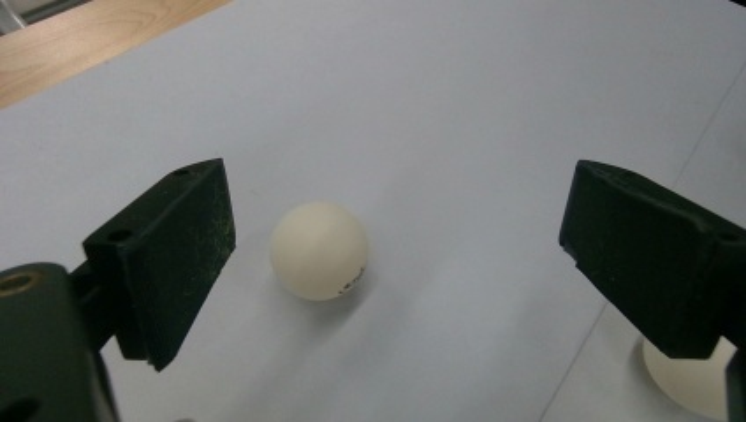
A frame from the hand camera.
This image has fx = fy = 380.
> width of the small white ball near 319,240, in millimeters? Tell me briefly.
To fit around the small white ball near 319,240, the fingers should spread 37 millimeters.
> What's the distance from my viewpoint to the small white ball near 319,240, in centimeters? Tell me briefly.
The small white ball near 319,240 sits 14.1 centimeters from the camera.
